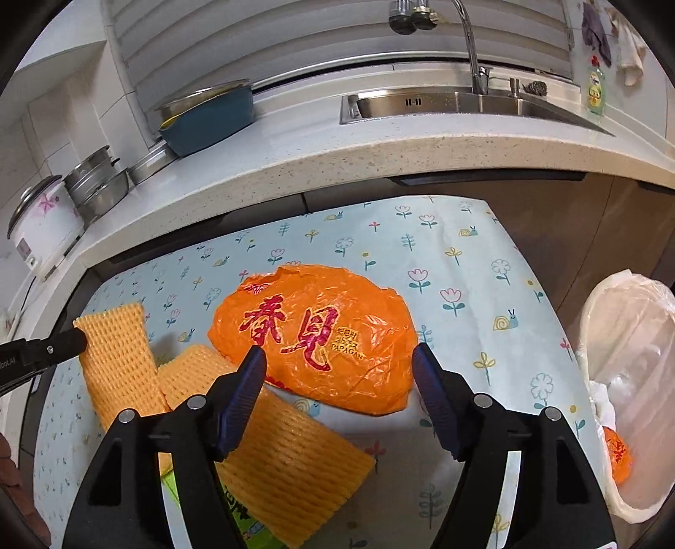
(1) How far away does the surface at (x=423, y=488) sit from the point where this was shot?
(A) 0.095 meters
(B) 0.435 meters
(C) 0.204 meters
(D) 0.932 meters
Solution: A
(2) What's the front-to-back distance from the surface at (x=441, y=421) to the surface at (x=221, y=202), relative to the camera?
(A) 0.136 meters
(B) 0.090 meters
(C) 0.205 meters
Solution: C
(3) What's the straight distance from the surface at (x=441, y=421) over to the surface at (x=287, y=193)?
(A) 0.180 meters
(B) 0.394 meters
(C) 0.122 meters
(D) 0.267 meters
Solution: D
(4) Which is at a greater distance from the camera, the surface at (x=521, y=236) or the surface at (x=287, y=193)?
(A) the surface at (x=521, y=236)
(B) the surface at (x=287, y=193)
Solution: A
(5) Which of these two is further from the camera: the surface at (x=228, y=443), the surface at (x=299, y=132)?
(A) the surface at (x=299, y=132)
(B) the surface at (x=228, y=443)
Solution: A
